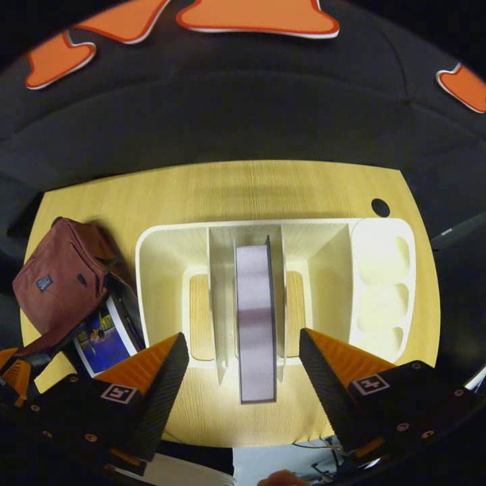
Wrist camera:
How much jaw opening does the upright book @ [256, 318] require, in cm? 2.9cm
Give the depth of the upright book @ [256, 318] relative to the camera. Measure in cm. 15.5cm
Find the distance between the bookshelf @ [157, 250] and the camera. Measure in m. 0.272m
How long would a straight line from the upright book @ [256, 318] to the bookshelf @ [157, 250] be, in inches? 6.9in
